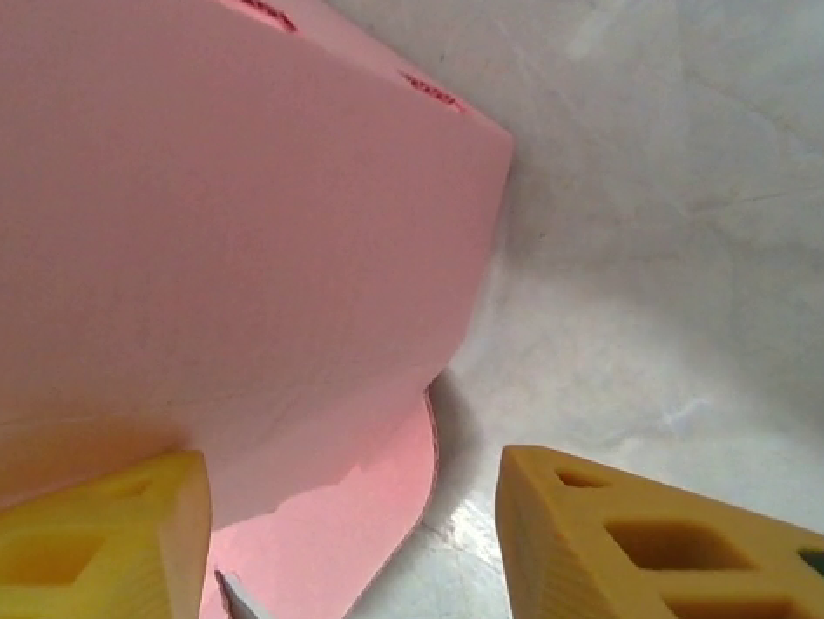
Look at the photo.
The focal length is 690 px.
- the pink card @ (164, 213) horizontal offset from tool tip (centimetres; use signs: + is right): -2.0
